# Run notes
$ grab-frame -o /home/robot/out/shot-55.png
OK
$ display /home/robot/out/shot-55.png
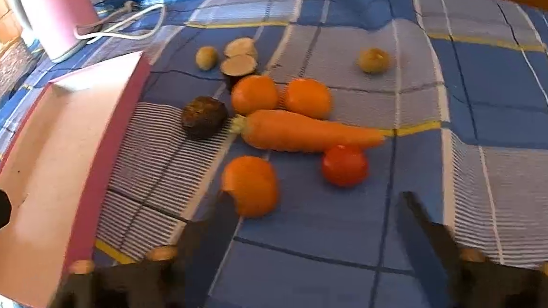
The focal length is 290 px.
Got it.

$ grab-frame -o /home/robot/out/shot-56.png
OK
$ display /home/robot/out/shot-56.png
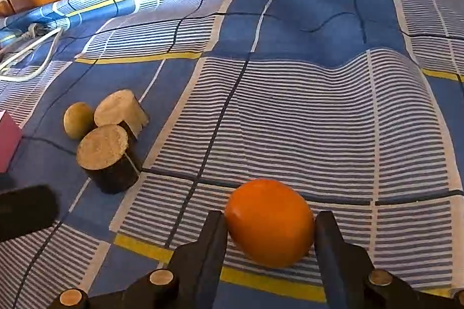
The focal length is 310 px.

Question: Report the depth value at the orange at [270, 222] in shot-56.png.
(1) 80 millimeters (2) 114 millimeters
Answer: 2

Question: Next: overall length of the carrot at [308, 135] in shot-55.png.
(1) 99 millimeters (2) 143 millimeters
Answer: 1

